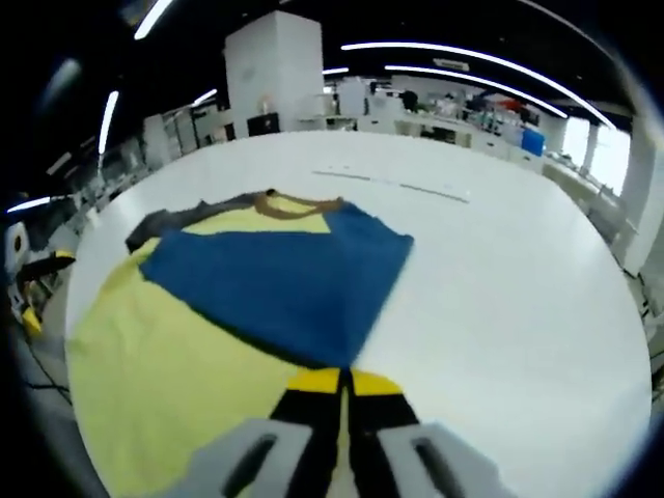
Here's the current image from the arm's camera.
<question>Which one is less deep in the scene, point [421, 410] or point [459, 114]?</question>
<answer>point [421, 410]</answer>
<question>Is point [473, 141] at less than 0.9m from the camera?</question>
<answer>No.</answer>
<question>Camera distance of point [470, 129], in m?</question>
<answer>1.473</answer>
<question>Depth ordering question: point [307, 375] in front of point [396, 287] relative to the camera?</question>
<answer>Yes.</answer>
<question>is point [377, 260] closer than 0.11m to the camera</question>
<answer>No.</answer>
<question>Checking: how far is point [470, 129] from point [396, 287], in m?</question>
<answer>2.184</answer>
